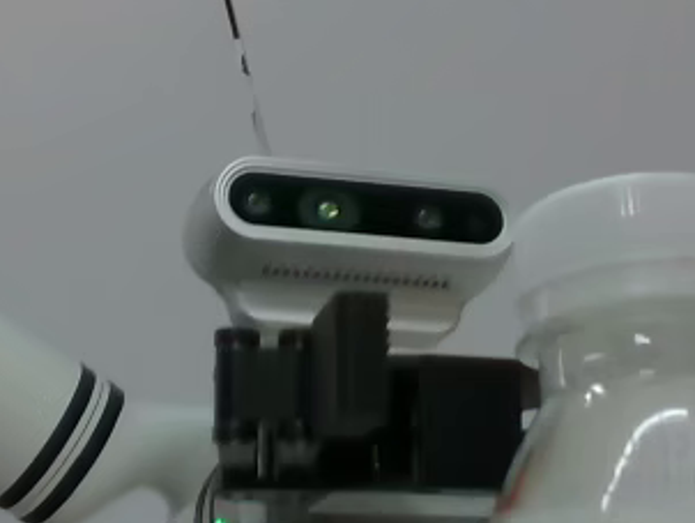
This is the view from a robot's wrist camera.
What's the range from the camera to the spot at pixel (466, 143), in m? That's 0.853 m.
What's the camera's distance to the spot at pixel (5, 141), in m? Depth: 0.819 m.
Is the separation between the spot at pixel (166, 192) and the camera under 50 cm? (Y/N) N
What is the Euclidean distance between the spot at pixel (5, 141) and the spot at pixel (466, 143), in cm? Approximately 27.3 cm.
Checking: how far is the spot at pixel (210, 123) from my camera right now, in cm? Around 83.4 cm.
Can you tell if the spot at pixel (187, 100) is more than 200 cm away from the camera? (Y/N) N
